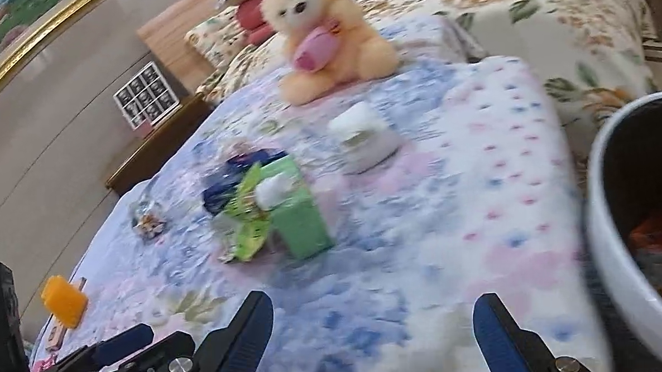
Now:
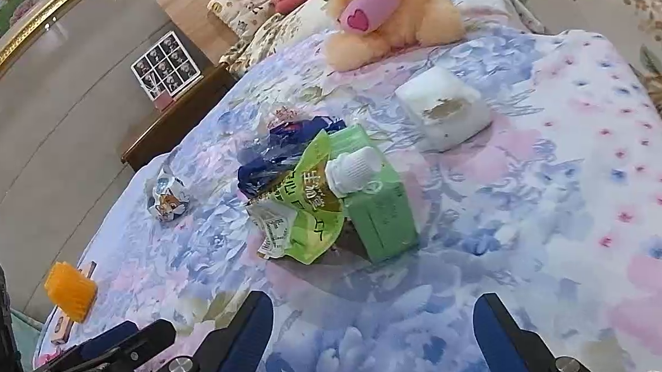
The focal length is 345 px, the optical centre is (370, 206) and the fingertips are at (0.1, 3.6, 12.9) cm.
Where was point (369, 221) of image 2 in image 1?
[289, 228]
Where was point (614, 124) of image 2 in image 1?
[502, 140]
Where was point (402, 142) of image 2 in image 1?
[330, 167]
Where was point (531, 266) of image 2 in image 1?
[408, 257]
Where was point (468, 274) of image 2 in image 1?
[361, 265]
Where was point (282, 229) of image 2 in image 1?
[234, 238]
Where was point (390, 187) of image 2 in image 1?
[301, 202]
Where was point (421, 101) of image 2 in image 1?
[342, 133]
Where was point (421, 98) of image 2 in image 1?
[342, 130]
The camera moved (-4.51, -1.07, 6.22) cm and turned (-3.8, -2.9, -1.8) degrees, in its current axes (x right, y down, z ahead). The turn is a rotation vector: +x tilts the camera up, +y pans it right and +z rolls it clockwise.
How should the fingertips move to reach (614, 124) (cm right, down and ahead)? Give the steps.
In image 1: (502, 140)
Lens distortion: too large to triangulate
Estimated depth ≈ 18.4 cm
Right of the camera ≈ 16.5 cm
Down from the camera ≈ -5.5 cm
Offset = (right, down, depth) - fingertips = (16.5, -5.5, 18.4) - (0.1, 3.6, 12.9) = (16.4, -9.1, 5.5) cm
Would closing now pinch that exact spot? no
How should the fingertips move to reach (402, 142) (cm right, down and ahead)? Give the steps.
In image 1: (330, 167)
Lens distortion: small
Without the rotation = (330, 167) rotated by (3.8, 2.9, 1.8) degrees = (349, 143)
Disparity in x = 349 - 402 = -53 px
Pixels from centre = 349 - 370 = -21 px
Depth = (focal length * move right - pixels from centre * move ahead) / disparity = (345 * (-4.51) - (-21) * 6.22) / (-53) = (-1555.95 - (-130.62)) / (-53) = -1425.33 / (-53) = 26.9 cm
Right of the camera = (x - centre x) * depth / focal length = (402 - 370) * 26.9 / 345 = 2.5 cm
Down from the camera = (y - centre y) * depth / focal length = (142 - 206) * 26.9 / 345 = -5.0 cm
Offset = (right, down, depth) - fingertips = (2.5, -5.0, 26.9) - (0.1, 3.6, 12.9) = (2.4, -8.6, 14.0) cm
Would closing now pinch that exact spot? no
